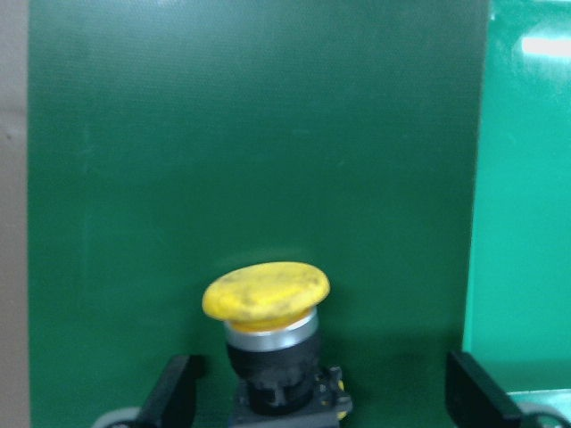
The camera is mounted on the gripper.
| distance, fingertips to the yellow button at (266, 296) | 2.2 inches. |
